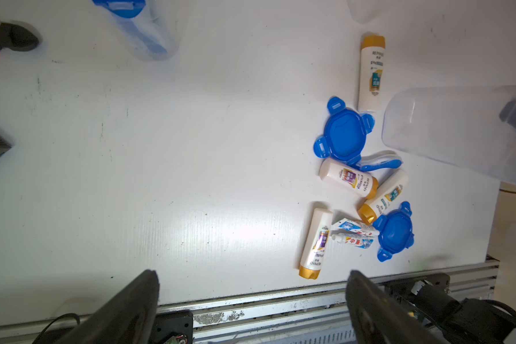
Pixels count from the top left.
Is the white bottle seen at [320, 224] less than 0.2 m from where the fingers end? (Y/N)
N
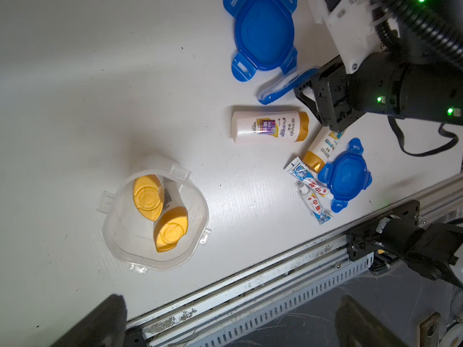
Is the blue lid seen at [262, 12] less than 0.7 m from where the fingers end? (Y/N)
Y
